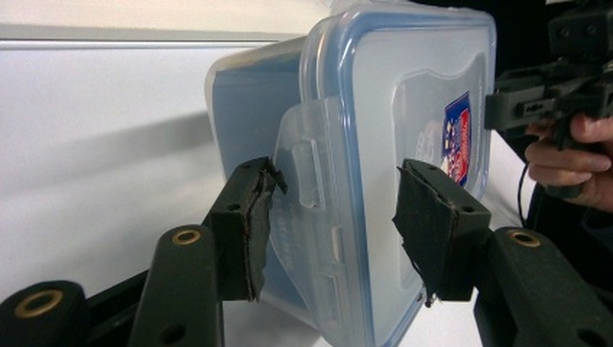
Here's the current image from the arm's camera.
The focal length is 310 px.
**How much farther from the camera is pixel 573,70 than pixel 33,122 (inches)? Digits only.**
4

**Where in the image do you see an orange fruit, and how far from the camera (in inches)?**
can't see any orange fruit

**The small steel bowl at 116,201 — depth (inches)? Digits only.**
no small steel bowl in view

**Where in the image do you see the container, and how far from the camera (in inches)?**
405,109, 5 inches

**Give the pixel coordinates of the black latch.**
not in the image

